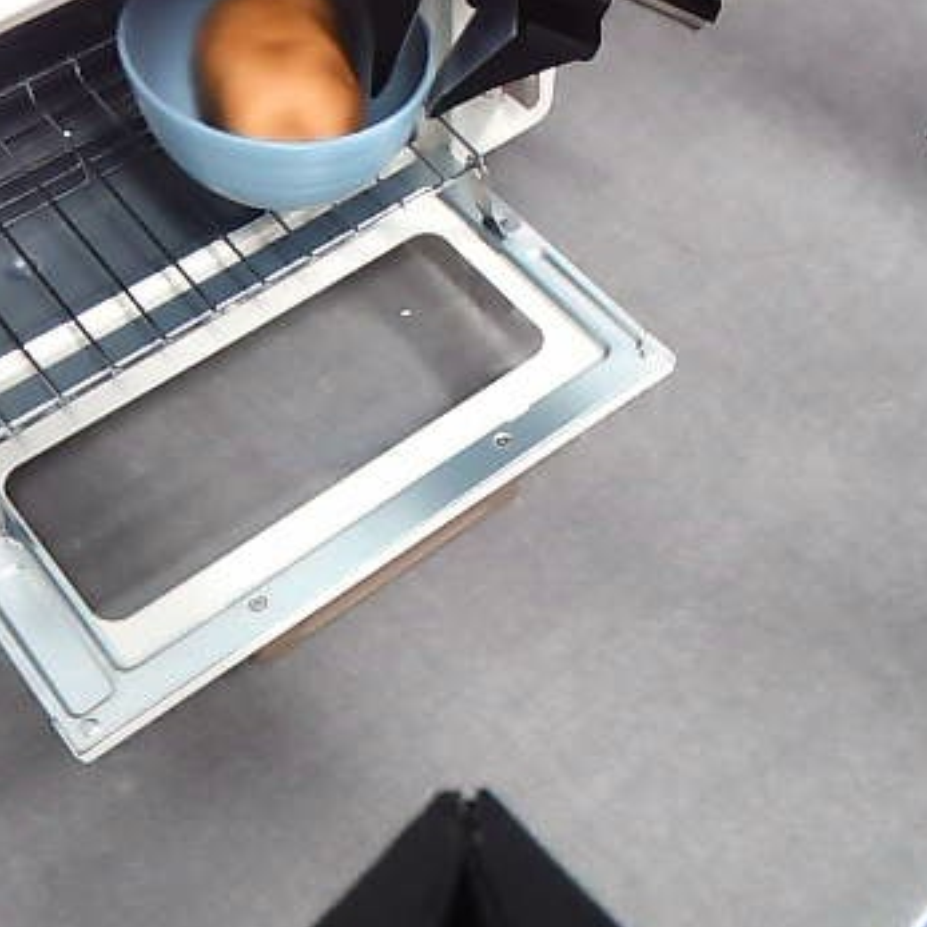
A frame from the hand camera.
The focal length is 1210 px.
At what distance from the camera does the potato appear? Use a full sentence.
The distance from the camera to the potato is 46.8 cm.
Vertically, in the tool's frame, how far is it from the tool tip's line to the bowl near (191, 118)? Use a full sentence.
In the end effector frame, the vertical misalignment between the approach axis and the bowl is 7.6 cm up.
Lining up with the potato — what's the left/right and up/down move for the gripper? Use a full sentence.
Depth aside, aligning with the potato needs a move of 7.1 cm left and 9.7 cm up.
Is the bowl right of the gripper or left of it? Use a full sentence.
To reach the bowl, the hand has to go left.
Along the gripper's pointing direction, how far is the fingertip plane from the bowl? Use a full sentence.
Ignoring sideways offset, the bowl is ahead of the fingertips along the approach axis by 39.8 cm.
